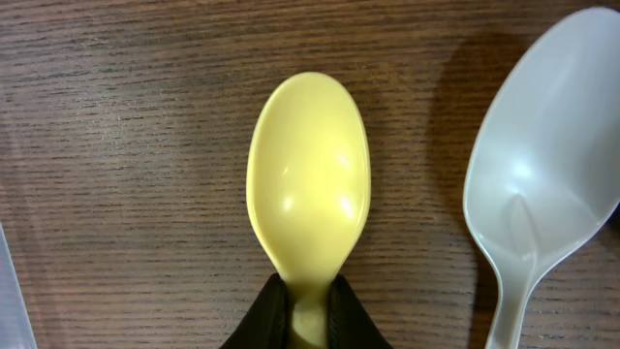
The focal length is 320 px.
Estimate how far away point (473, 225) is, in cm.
8.2
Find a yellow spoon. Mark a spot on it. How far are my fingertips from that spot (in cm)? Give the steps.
Where the fingertips would meet: at (306, 288), depth ≈ 9.5 cm
Yellow spoon: at (308, 161), depth ≈ 8.4 cm
Forward = object depth - fingertip depth = 8.4 - 9.5 = -1.1 cm
Right of the fingertips ≈ 0.1 cm
Down from the fingertips ≈ -3.8 cm
Total distance = √(forward² + right² + down²) = √((-1.1)² + 0.1² + (-3.8)²) = 4.0 cm
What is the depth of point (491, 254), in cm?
8.3
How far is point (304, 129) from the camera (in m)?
0.08
